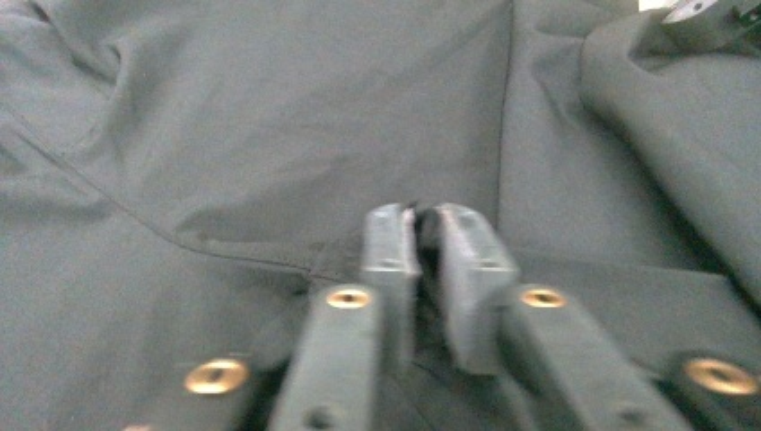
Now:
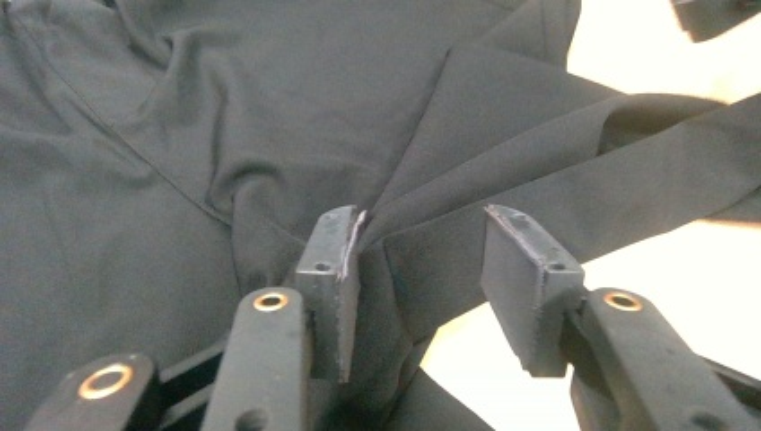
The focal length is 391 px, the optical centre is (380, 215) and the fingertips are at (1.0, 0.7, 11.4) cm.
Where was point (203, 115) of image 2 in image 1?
[162, 134]
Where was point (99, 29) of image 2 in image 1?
[38, 47]
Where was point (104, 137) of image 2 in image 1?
[55, 167]
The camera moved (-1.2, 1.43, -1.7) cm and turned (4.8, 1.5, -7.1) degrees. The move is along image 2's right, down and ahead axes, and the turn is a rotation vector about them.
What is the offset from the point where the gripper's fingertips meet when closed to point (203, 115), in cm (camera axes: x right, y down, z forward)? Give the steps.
In image 1: (162, 134)
Lens distortion: small
With the camera's turn undone = (162, 134) rotated by (-4.8, -1.5, 7.1) degrees = (162, 140)
Parallax in x = 162 - 203 = -41 px
Pixels from centre = 162 - 380 = -218 px
Depth = (focal length × move right - pixels from centre × move ahead) / parallax = (391 × (-1.2) - (-218) × (-1.7)) / (-41) = (-469.2 - 370.6) / (-41) = -839.8 / (-41) = 20.5 cm
Right of the camera = (x - centre x) × depth / focal length = (203 - 380) × 20.5 / 391 = -9.3 cm
Down from the camera = (y - centre y) × depth / focal length = (115 - 215) × 20.5 / 391 = -5.2 cm
From the fingertips = (right, down, depth) - fingertips = (-9.3, -5.2, 20.5) - (1.0, 0.7, 11.4) = (-10.3, -5.9, 9.1) cm
Would the fingertips close on that exact spot? no
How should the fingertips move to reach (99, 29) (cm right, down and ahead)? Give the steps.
In image 1: (38, 47)
Lens distortion: small
With the camera's turn undone = (38, 47) rotated by (-4.8, -1.5, 7.1) degrees = (54, 41)
Parallax in x = 54 - 99 = -45 px
Pixels from centre = 54 - 380 = -326 px
Depth = (focal length × move right - pixels from centre × move ahead) / parallax = (391 × (-1.2) - (-326) × (-1.7)) / (-45) = (-469.2 - 554.2) / (-45) = -1023.4 / (-45) = 22.7 cm
Right of the camera ≈ -16.5 cm
Down from the camera ≈ -10.9 cm
From the fingertips = (right, down, depth) - fingertips = (-16.5, -10.9, 22.7) - (1.0, 0.7, 11.4) = (-17.5, -11.6, 11.3) cm
Would the fingertips close on that exact spot? no
